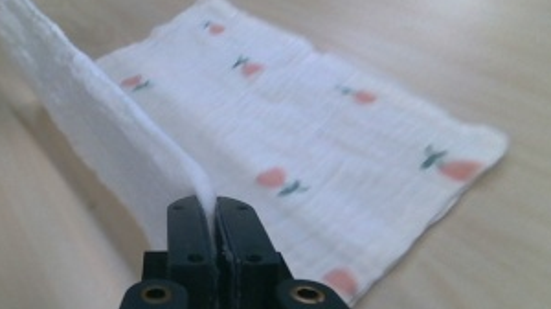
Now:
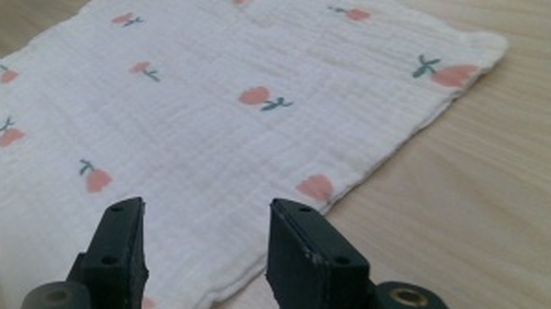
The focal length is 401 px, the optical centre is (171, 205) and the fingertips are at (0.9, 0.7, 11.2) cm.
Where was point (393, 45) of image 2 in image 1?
[401, 133]
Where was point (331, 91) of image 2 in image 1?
[345, 178]
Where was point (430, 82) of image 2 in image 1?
[439, 176]
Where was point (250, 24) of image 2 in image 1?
[260, 99]
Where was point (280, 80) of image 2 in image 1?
[294, 162]
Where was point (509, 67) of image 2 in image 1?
[511, 163]
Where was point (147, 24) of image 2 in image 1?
[157, 90]
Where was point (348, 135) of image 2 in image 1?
[365, 227]
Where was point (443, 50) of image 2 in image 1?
[448, 142]
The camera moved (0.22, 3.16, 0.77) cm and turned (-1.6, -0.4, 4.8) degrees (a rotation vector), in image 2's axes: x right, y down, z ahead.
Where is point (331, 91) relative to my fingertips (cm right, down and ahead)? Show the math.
Same point in image 1: (345, 178)
Lens distortion: small
Corrected for the turn = (345, 178) rotated by (1.6, 0.4, -4.8) degrees = (345, 152)
Parallax in y = 152 - 91 = 61 px
Pixels from centre = 152 - 205 = -53 px
Depth = (focal length * move down - pixels from centre * move ahead) / parallax = (401 * 3.16 - (-53) * 0.77) / 61 = (1267.16 - (-40.81)) / 61 = 1307.97 / 61 = 21.4 cm
Right of the camera = (x - centre x) * depth / focal length = (331 - 171) * 21.4 / 401 = 8.5 cm
Down from the camera = (y - centre y) * depth / focal length = (91 - 205) * 21.4 / 401 = -6.1 cm
Offset = (right, down, depth) - fingertips = (8.5, -6.1, 21.4) - (0.9, 0.7, 11.2) = (7.6, -6.8, 10.2) cm
Would the fingertips close on that exact spot? no
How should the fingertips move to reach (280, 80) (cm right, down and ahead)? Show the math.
Same point in image 1: (294, 162)
Lens distortion: small
Corrected for the turn = (294, 162) rotated by (1.6, 0.4, -4.8) degrees = (293, 140)
Parallax in y = 140 - 80 = 60 px
Pixels from centre = 140 - 205 = -65 px
Depth = (focal length * move down - pixels from centre * move ahead) / parallax = (401 * 3.16 - (-65) * 0.77) / 60 = (1267.16 - (-50.05)) / 60 = 1317.21 / 60 = 22.0 cm
Right of the camera = (x - centre x) * depth / focal length = (280 - 171) * 22.0 / 401 = 6.0 cm
Down from the camera = (y - centre y) * depth / focal length = (80 - 205) * 22.0 / 401 = -6.9 cm
Offset = (right, down, depth) - fingertips = (6.0, -6.9, 22.0) - (0.9, 0.7, 11.2) = (5.1, -7.6, 10.8) cm
Would the fingertips close on that exact spot? no
